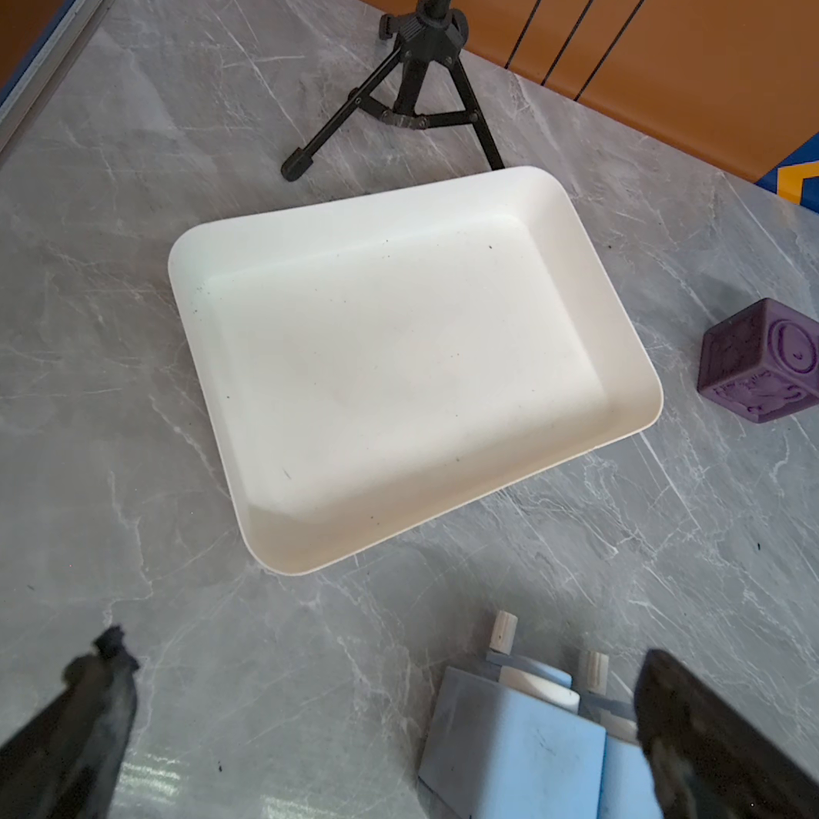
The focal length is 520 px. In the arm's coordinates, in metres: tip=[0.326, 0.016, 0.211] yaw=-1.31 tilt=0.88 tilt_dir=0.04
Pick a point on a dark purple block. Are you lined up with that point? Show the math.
Dark purple block: at (763, 360)
Going straight down, the gripper lands at: (297, 633)
Offset right in the image ≈ 0.294 m
Offset up in the image ≈ 0.156 m
Image right, in the arm's axes = (cos(yaw), sin(yaw)) = (cos(-1.31), sin(-1.31)) = (0.258, -0.966)
Image up, in the arm's axes = (-sin(yaw), cos(yaw)) = (0.966, 0.258)
Move = offset right × image right + offset up × image up = 0.294 × (0.258, -0.966) + 0.156 × (0.966, 0.258) = (0.227, -0.244) m
Target = tip + move = (0.326, 0.016) + (0.227, -0.244) = (0.553, -0.228) m
Distance to move = √(0.227² + (-0.244)²) = 0.333 m
Lined up (within 0.02 m)? 0.333 ≥ 0.02, so no
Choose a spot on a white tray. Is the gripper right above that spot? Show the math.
White tray: at (419, 353)
Going straight down, the gripper lands at: (297, 633)
Offset right in the image ≈ 0.068 m
Offset up in the image ≈ 0.159 m
Image right, in the arm's axes = (cos(yaw), sin(yaw)) = (cos(-1.31), sin(-1.31)) = (0.258, -0.966)
Image up, in the arm's axes = (-sin(yaw), cos(yaw)) = (0.966, 0.258)
Move = offset right × image right + offset up × image up = 0.068 × (0.258, -0.966) + 0.159 × (0.966, 0.258) = (0.171, -0.025) m
Target = tip + move = (0.326, 0.016) + (0.171, -0.025) = (0.497, -0.009) m
Distance to move = √(0.171² + (-0.025)²) = 0.173 m
Lined up (within 0.02 m)? 0.173 ≥ 0.02, so no
